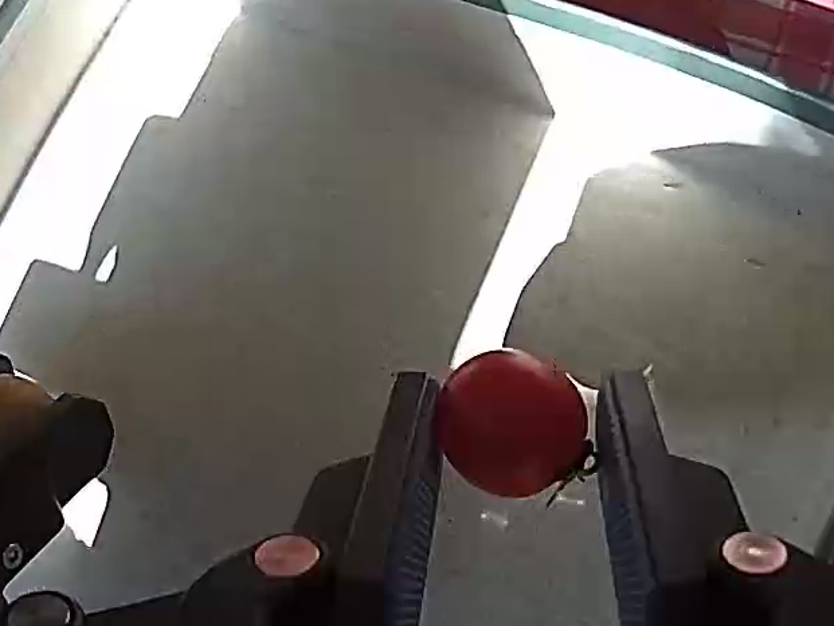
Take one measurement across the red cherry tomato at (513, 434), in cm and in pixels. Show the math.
True size ≈ 2.2 cm
Edges: (513, 349), (513, 499)
Apparent size = 499 − 349 = 150 px
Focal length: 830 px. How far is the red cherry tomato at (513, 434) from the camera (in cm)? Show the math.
Depth = focal length × true size / apparent size = 830 × 2.2 / 150 = 12.2 cm
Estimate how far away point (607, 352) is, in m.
0.14
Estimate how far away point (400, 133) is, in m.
0.17
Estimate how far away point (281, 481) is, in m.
0.15
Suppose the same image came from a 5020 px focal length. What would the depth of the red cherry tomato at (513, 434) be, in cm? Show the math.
Depth = focal length × true size / apparent size = 5020 × 2.2 / 150 = 73.6 cm
